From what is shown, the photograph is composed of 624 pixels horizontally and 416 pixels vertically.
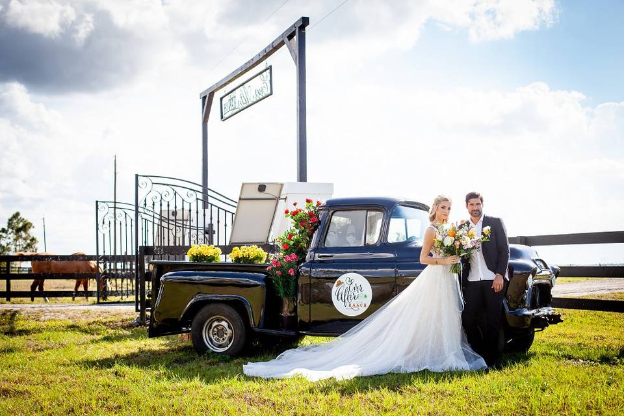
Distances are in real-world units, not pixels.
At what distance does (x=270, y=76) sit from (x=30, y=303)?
1018cm

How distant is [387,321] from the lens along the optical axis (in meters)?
6.28

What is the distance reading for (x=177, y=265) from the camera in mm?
7762

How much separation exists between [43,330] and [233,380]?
655 cm

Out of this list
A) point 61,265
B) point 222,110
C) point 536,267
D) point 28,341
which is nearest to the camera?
point 536,267

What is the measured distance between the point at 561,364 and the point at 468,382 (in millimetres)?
1688

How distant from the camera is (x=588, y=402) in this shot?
4746 millimetres

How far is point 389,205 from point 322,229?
881 mm

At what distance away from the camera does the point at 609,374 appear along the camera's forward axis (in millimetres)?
5848

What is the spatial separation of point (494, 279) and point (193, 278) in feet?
12.4

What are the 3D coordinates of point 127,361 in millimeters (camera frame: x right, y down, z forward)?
(-2389, 1993, 7383)

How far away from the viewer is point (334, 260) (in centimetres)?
672

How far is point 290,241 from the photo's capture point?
720cm

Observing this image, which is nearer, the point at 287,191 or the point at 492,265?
the point at 492,265

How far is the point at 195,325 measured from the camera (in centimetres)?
738

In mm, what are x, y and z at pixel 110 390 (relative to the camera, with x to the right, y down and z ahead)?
(-2045, 1854, 5789)

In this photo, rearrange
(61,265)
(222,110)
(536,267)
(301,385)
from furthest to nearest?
(61,265)
(222,110)
(536,267)
(301,385)

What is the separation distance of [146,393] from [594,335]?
265 inches

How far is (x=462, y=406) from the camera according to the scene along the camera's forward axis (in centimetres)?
468

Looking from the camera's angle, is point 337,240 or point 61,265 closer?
point 337,240

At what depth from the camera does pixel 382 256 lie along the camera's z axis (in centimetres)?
653

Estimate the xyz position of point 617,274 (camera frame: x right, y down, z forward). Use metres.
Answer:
(4.37, 0.95, 8.16)

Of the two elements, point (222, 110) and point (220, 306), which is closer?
point (220, 306)
